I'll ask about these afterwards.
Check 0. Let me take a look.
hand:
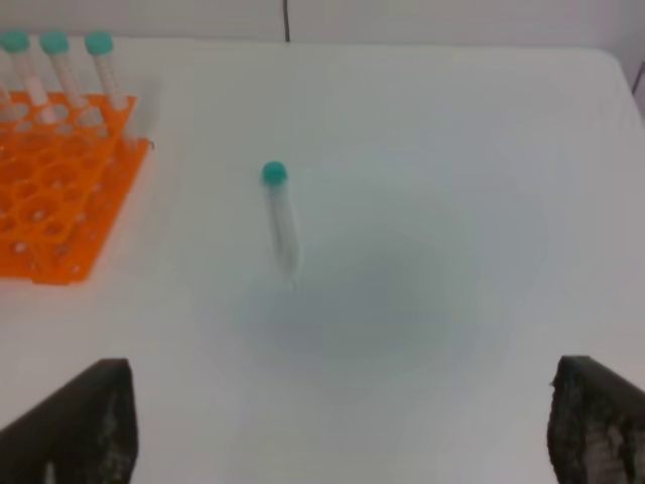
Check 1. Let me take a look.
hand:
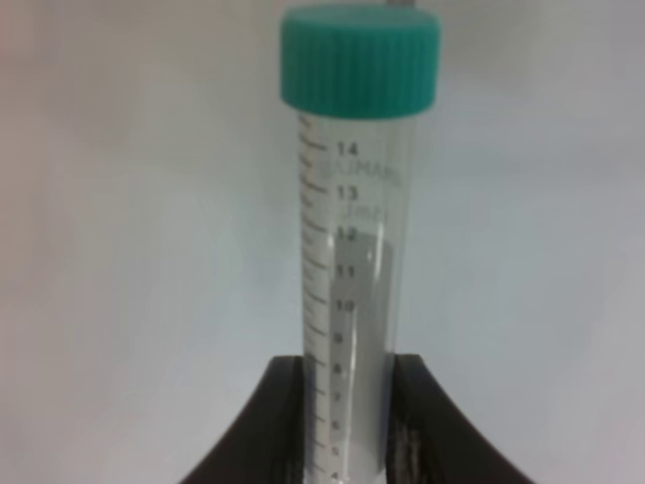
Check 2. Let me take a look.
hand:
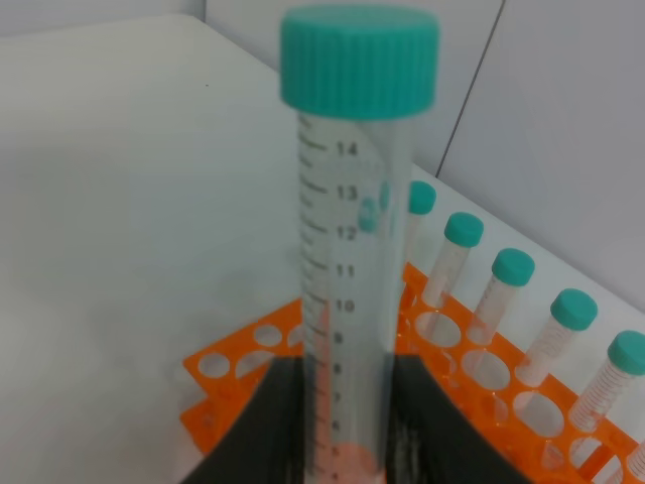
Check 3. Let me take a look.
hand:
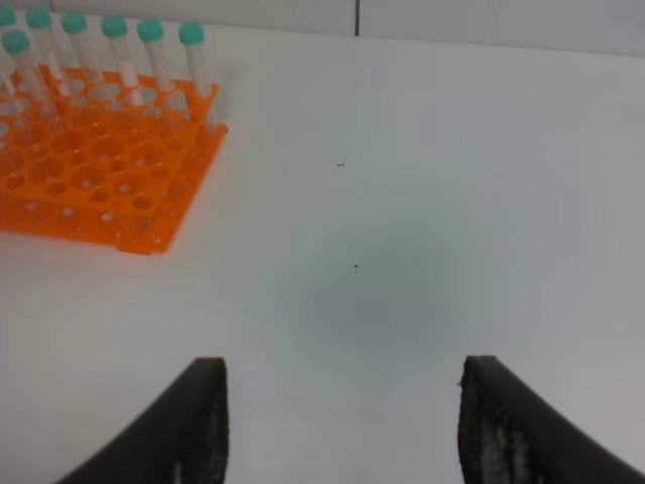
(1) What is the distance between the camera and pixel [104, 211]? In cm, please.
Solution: 47.1 cm
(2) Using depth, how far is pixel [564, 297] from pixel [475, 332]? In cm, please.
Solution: 8.1 cm
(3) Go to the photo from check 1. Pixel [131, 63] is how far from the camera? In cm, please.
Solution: 15.7 cm
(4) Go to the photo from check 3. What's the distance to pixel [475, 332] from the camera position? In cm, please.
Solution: 45.8 cm
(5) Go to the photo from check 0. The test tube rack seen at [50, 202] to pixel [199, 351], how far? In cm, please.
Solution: 15.7 cm
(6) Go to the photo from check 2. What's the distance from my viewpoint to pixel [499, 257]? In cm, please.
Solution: 33.2 cm
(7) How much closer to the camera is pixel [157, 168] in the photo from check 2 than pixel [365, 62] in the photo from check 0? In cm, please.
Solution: 13.7 cm
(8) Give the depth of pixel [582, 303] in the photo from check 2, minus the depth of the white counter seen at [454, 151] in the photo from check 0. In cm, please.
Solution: -25.3 cm
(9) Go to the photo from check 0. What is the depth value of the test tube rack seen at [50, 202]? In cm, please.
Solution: 45.5 cm
